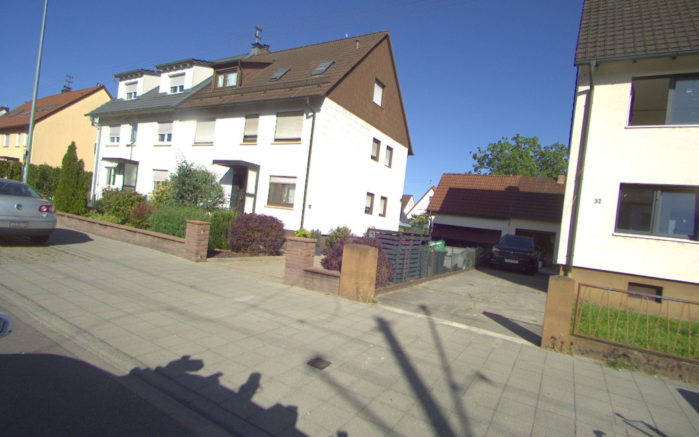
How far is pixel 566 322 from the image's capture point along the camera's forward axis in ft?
15.9

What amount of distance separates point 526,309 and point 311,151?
9939 mm

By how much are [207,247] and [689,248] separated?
1182cm

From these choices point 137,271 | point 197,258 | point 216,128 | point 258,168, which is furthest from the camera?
point 216,128

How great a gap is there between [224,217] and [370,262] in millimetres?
6590

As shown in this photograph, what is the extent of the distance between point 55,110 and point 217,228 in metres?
30.4

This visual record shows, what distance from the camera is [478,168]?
42.3m

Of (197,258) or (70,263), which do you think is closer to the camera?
(70,263)

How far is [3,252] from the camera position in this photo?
24.4 ft

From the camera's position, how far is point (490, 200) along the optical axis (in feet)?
78.4

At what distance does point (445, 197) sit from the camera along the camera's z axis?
83.5 feet

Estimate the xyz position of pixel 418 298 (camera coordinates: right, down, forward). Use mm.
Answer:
(1403, 1395, 7445)

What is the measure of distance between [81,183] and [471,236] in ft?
69.2

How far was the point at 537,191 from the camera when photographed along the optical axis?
23.4 m

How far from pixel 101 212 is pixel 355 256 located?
14947 millimetres

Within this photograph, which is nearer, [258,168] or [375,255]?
[375,255]

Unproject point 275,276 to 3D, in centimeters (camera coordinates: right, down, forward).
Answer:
(-176, 108, 839)

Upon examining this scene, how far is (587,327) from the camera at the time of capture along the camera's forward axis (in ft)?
19.7

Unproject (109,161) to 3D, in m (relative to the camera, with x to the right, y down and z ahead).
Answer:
(-14.34, -3.83, 21.28)

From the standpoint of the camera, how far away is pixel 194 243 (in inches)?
351

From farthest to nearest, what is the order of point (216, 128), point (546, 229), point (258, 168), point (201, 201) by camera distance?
1. point (546, 229)
2. point (216, 128)
3. point (258, 168)
4. point (201, 201)

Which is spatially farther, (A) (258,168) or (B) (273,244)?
(A) (258,168)

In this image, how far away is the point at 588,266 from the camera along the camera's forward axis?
9.67m
